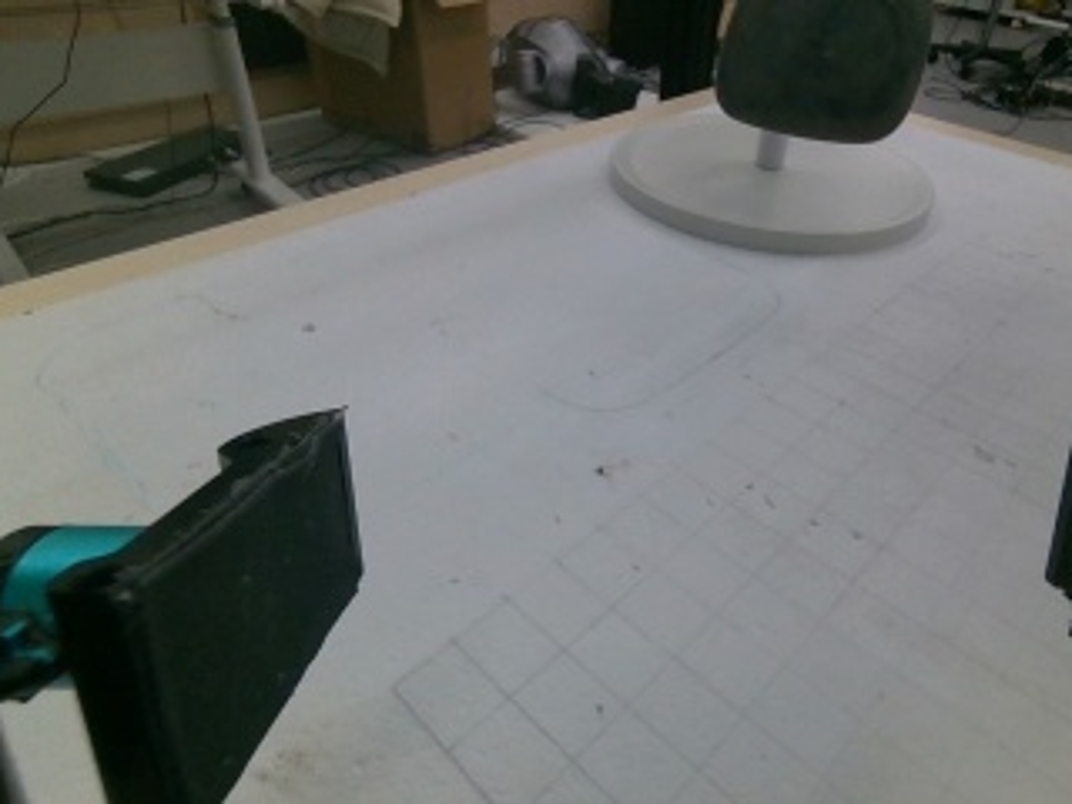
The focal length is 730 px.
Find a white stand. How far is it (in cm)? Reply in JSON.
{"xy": [839, 199], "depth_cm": 43.6}
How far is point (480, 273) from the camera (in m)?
0.36
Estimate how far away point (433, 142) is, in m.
2.16
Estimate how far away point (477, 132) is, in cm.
226.9
